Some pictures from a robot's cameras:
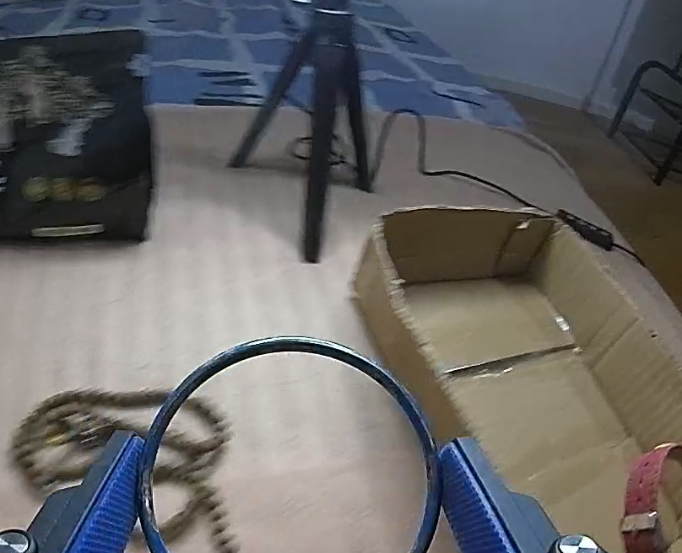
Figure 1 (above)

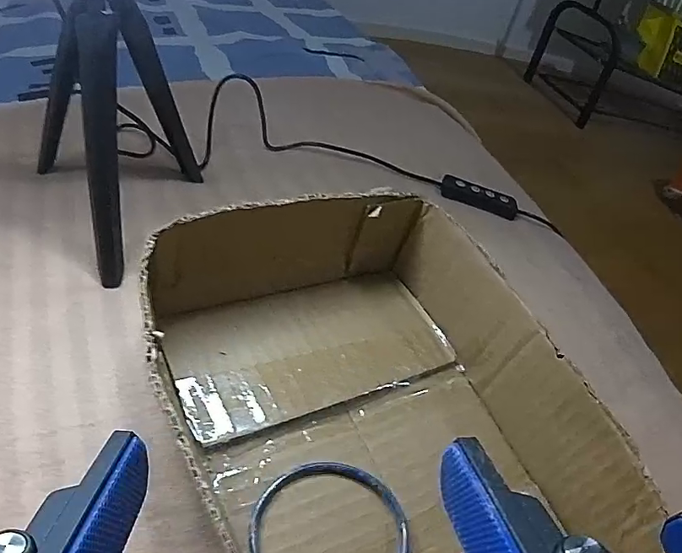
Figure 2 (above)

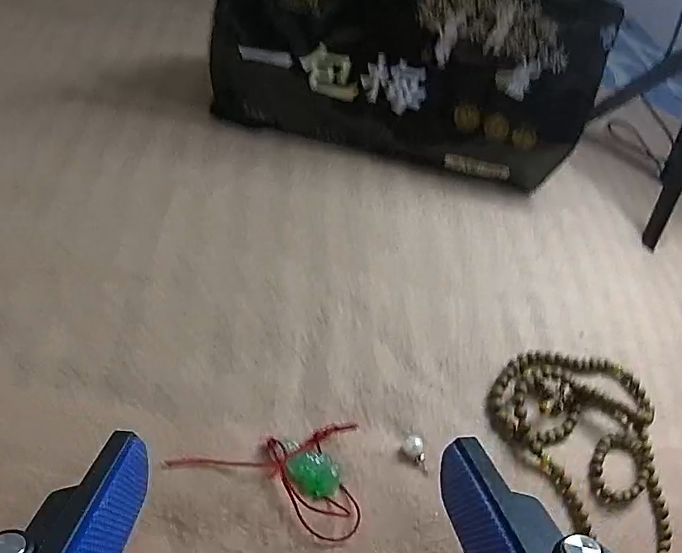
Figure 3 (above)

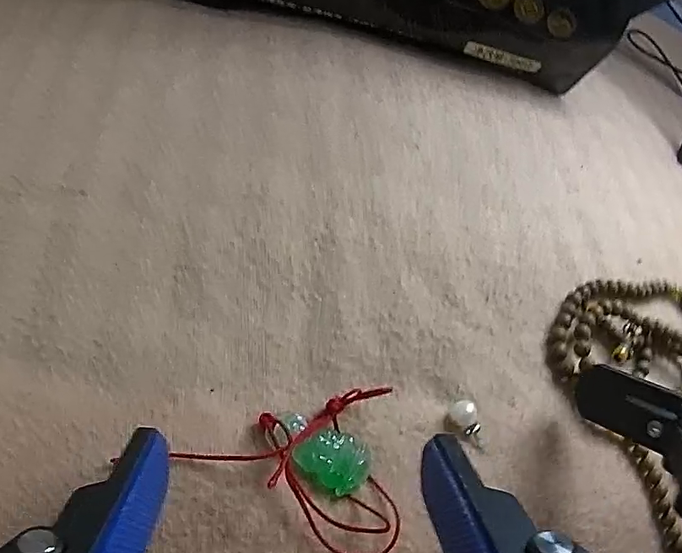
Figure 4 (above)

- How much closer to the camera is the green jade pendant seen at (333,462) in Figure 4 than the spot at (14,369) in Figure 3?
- 2.0 inches
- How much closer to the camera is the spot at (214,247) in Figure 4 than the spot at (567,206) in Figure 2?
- 40.9 inches
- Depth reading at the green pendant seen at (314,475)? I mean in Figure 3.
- Roughly 7.8 inches
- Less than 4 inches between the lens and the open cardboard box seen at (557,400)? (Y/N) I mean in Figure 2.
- N
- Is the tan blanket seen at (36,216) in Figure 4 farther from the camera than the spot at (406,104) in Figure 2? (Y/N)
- N
